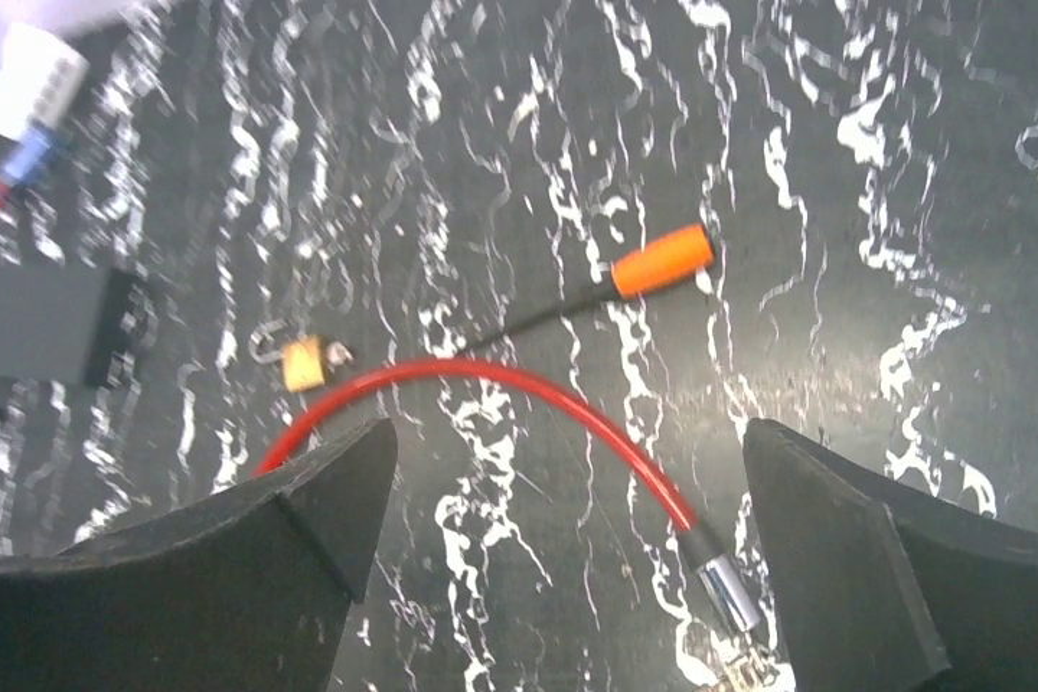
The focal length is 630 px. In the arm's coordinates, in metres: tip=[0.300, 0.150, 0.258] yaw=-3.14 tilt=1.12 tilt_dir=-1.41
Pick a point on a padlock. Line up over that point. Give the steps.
Padlock: at (304, 362)
Spot straight below the gripper: (681, 467)
Offset right in the image ≈ -0.266 m
Offset up in the image ≈ 0.078 m
Image right, in the arm's axes = (cos(yaw), sin(yaw)) = (cos(-3.14), sin(-3.14)) = (-1.000, -0.002)
Image up, in the arm's axes = (-sin(yaw), cos(yaw)) = (0.002, -1.000)
Move = offset right × image right + offset up × image up = -0.266 × (-1.000, -0.002) + 0.078 × (0.002, -1.000) = (0.266, -0.077) m
New position = tip + move = (0.300, 0.150) + (0.266, -0.077) = (0.566, 0.073) m
Distance to move = √(0.266² + (-0.077)²) = 0.277 m
Lined up before the move (within 0.02 m)? 0.277 ≥ 0.02, so no
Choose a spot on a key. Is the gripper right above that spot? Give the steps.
Key: at (662, 260)
Spot straight below the gripper: (681, 467)
Offset right in the image ≈ -0.004 m
Offset up in the image ≈ 0.123 m
Image right, in the arm's axes = (cos(yaw), sin(yaw)) = (cos(-3.14), sin(-3.14)) = (-1.000, -0.002)
Image up, in the arm's axes = (-sin(yaw), cos(yaw)) = (0.002, -1.000)
Move = offset right × image right + offset up × image up = -0.004 × (-1.000, -0.002) + 0.123 × (0.002, -1.000) = (0.004, -0.123) m
New position = tip + move = (0.300, 0.150) + (0.004, -0.123) = (0.304, 0.027) m
Distance to move = √(0.004² + (-0.123)²) = 0.123 m
Lined up (within 0.02 m)? 0.123 ≥ 0.02, so no
